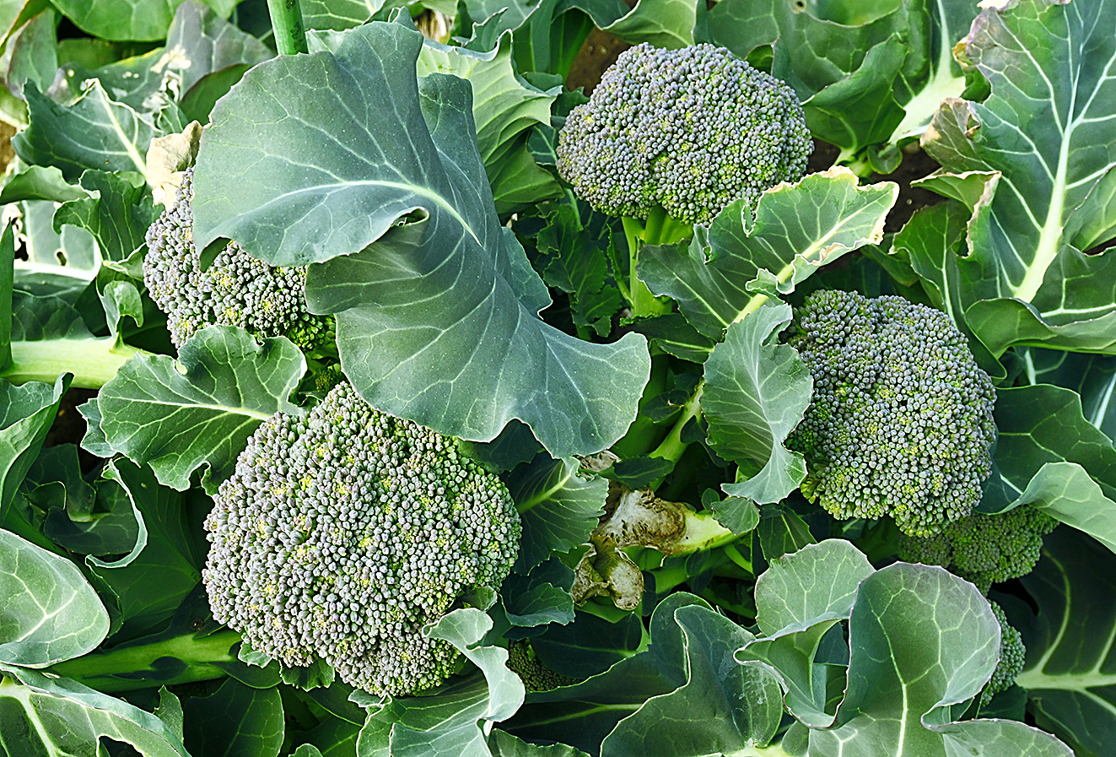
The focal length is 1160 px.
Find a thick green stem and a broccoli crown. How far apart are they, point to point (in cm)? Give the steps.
Thick green stem: pixel (148, 662), depth ~ 59.3 cm
Broccoli crown: pixel (354, 543), depth ~ 51.2 cm
Offset in the image plane ~ 14.0 cm
Depth offset = 59.3 - 51.2 = 8.1 cm
Total distance = sqrt(offset in the image plane**2 + depth offset**2) = sqrt(14.0**2 + 8.1**2) = 16.2 cm
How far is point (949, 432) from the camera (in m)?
0.568
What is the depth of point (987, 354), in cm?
63.6
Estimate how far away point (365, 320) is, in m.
0.470
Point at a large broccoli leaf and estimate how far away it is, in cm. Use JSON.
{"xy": [415, 270], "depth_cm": 46.2}
